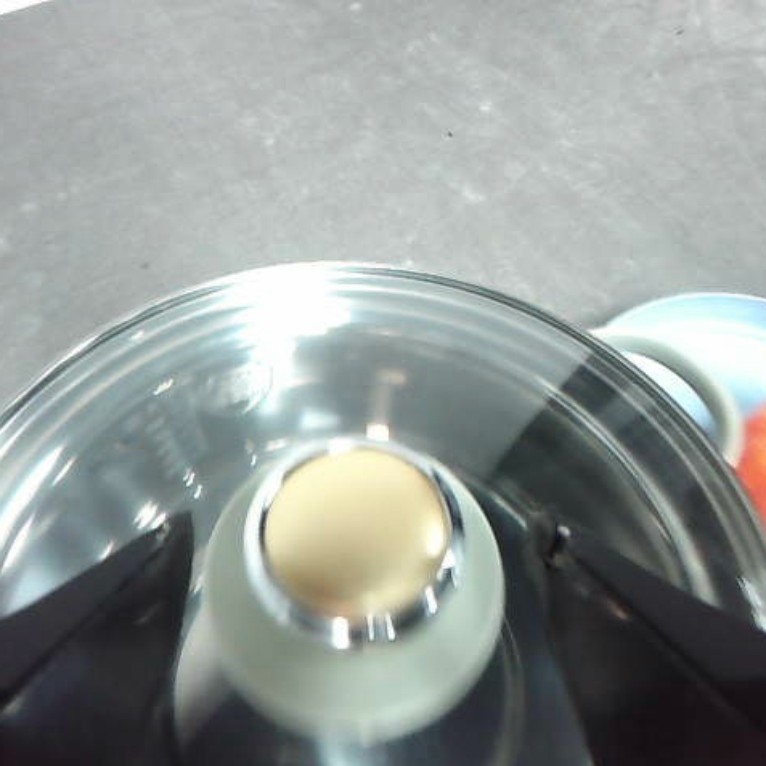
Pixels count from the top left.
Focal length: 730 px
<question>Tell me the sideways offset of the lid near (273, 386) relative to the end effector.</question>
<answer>0.033 meters to the left</answer>
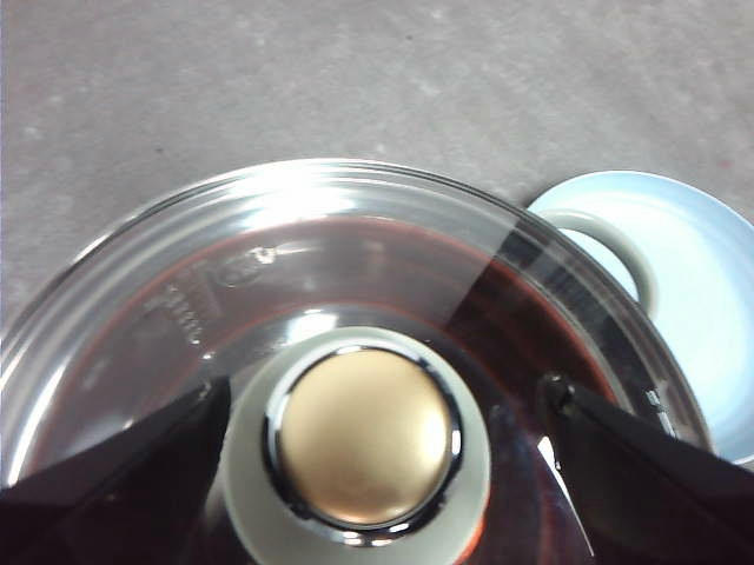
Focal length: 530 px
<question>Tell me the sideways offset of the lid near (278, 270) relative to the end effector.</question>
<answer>0.047 meters to the left</answer>
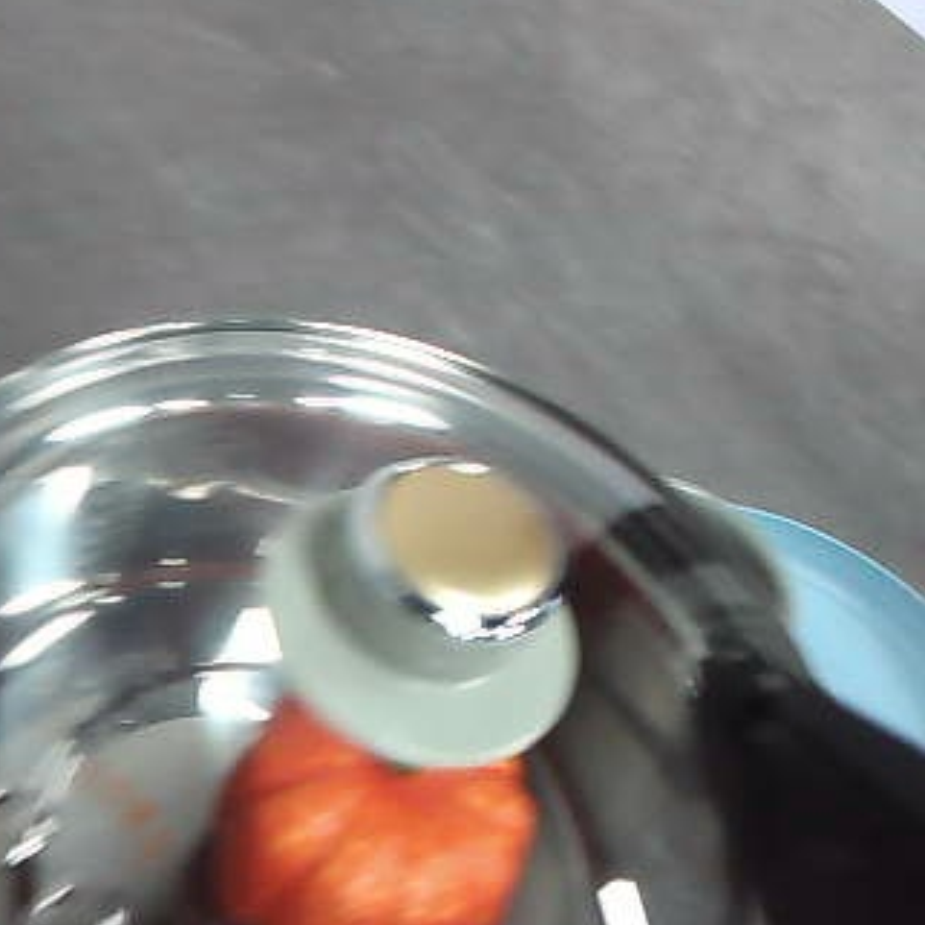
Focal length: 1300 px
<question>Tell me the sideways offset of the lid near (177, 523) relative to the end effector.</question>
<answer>0.049 meters to the left</answer>
